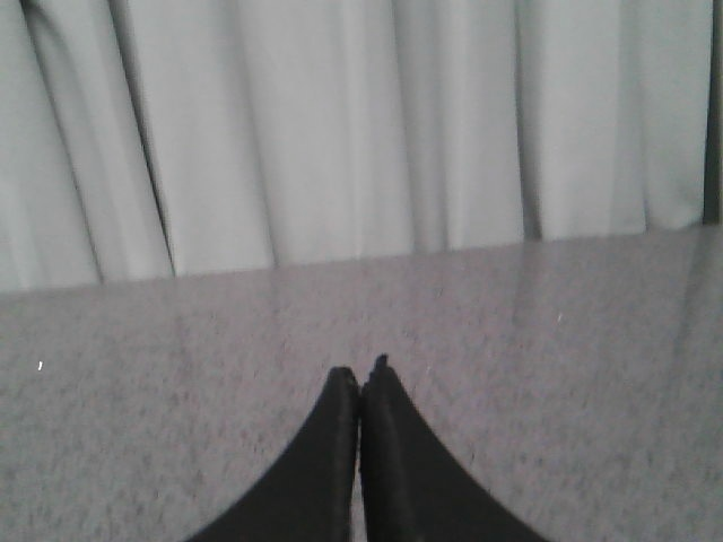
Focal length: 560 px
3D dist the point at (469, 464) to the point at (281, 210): 388 mm
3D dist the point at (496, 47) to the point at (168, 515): 510 mm
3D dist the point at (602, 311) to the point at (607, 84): 273 mm
